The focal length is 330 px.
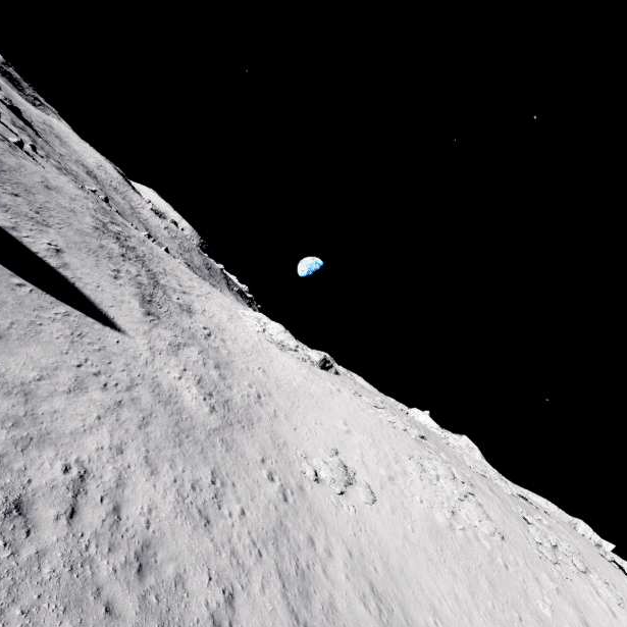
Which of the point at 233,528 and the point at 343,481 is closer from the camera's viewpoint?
the point at 233,528

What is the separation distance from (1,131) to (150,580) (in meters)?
44.1

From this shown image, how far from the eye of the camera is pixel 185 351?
2140cm

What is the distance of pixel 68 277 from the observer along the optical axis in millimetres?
17770

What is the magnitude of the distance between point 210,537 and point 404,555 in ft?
39.1

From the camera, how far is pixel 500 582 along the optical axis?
19.2 m

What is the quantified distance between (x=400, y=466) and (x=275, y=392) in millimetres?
11360

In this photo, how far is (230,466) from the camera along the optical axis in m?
14.3

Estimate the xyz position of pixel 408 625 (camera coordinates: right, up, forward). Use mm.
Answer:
(3715, -12225, 12891)

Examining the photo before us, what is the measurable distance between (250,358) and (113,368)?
15.4 meters

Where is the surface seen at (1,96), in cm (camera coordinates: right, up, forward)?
(-6902, 4799, 7183)

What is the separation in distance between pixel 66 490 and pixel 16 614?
2.89m

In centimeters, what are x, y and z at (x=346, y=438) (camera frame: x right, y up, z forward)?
(252, -970, 2528)

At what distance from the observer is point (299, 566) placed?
11670 millimetres

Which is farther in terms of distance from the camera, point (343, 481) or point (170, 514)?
point (343, 481)

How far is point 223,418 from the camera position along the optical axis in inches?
689

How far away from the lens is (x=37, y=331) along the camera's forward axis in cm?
1239

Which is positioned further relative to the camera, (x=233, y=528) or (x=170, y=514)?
(x=233, y=528)

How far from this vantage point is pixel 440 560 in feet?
60.2

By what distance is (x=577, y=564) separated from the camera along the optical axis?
1045 inches

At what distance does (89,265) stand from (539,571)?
36610mm

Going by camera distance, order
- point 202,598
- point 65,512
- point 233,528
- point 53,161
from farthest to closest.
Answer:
point 53,161 → point 233,528 → point 202,598 → point 65,512

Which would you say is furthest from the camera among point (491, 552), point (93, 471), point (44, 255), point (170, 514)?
point (491, 552)
